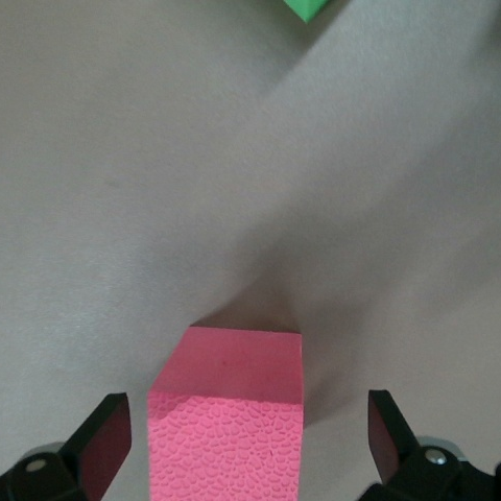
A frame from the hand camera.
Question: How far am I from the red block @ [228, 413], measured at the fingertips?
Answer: About 22 mm

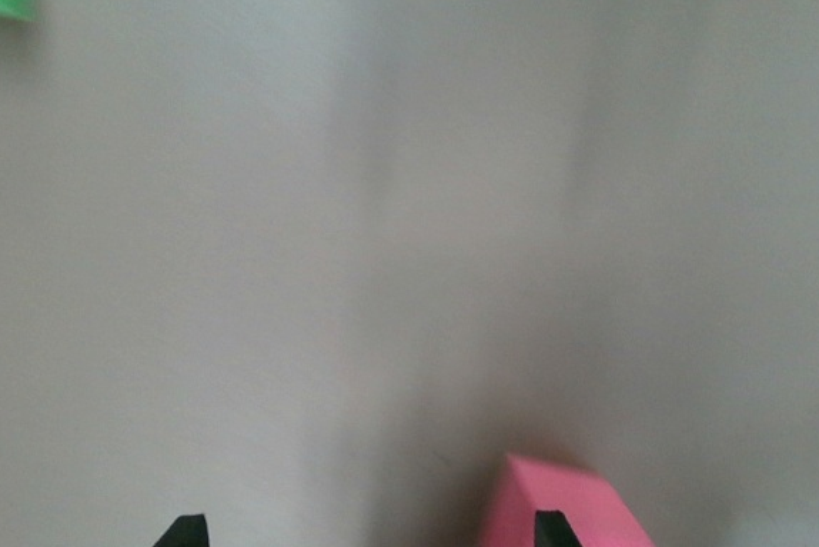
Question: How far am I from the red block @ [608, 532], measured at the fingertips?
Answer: About 145 mm

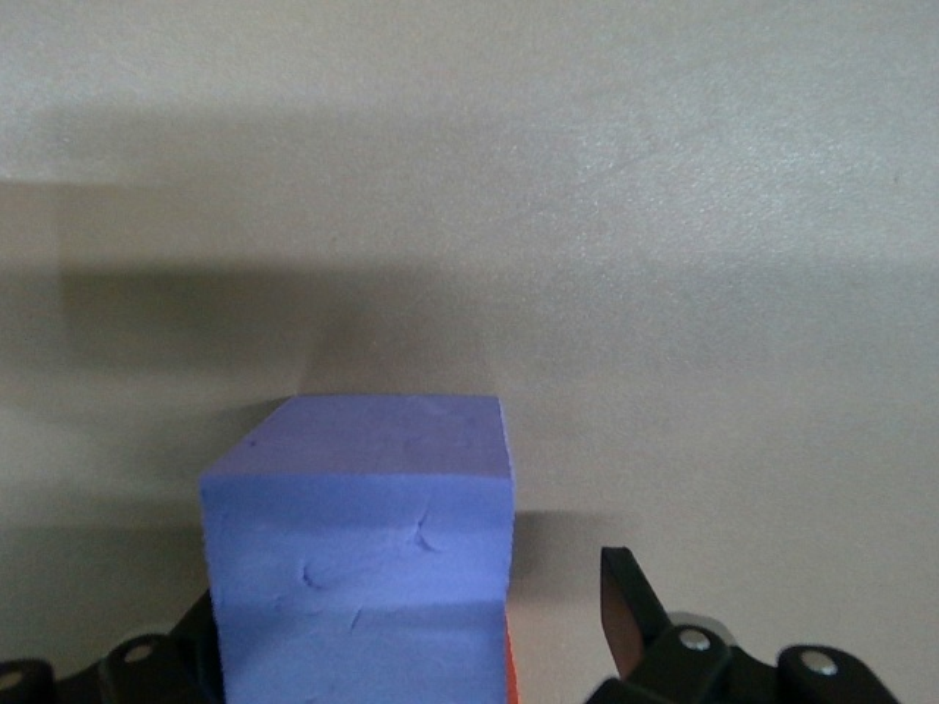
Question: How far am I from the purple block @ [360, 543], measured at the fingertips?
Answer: About 65 mm

